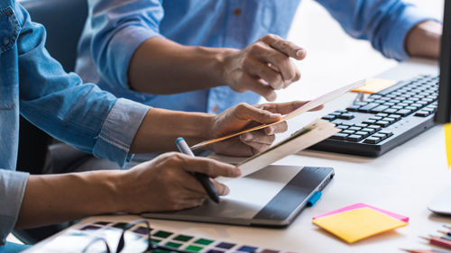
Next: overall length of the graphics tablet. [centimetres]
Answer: approx. 23.1 centimetres
